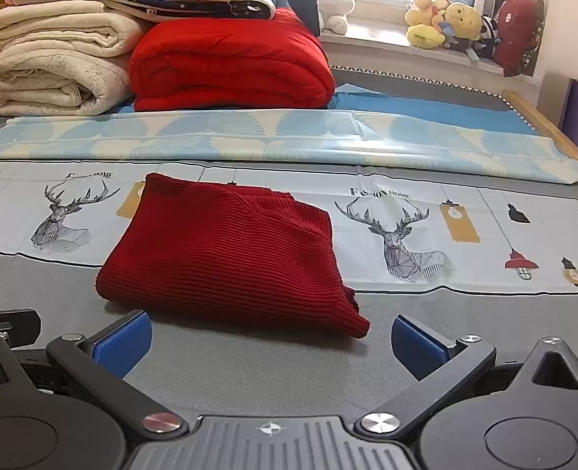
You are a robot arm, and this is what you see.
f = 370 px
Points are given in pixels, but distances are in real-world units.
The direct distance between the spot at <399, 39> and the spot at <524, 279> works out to 120.7 cm.
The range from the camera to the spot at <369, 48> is 132.3 cm.
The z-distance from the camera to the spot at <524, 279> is 54.5 cm.
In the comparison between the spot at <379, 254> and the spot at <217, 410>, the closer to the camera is the spot at <217, 410>.
